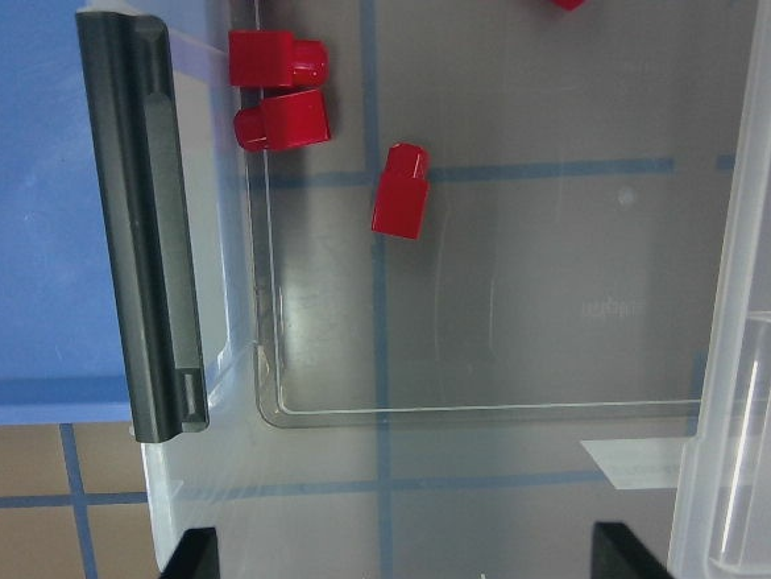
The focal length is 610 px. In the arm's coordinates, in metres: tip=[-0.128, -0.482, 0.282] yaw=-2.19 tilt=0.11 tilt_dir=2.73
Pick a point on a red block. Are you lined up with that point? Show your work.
Red block: at (401, 191)
Going straight down, the gripper lands at: (364, 311)
Gap right in the picture ≈ 0.022 m
Gap up in the picture ≈ 0.084 m
Picture right, in the arm's axes = (cos(yaw), sin(yaw)) = (cos(-2.19), sin(-2.19)) = (-0.580, -0.814)
Picture up, in the arm's axes = (-sin(yaw), cos(yaw)) = (0.814, -0.580)
Move = gap right · picture right + gap up · picture up = 0.022 · (-0.580, -0.814) + 0.084 · (0.814, -0.580) = (0.056, -0.067) m
New position = tip + move = (-0.128, -0.482) + (0.056, -0.067) = (-0.072, -0.549) m
Distance to move = √(0.056² + (-0.067)²) = 0.087 m
Lined up (within 0.02 m)? 0.087 ≥ 0.02, so no
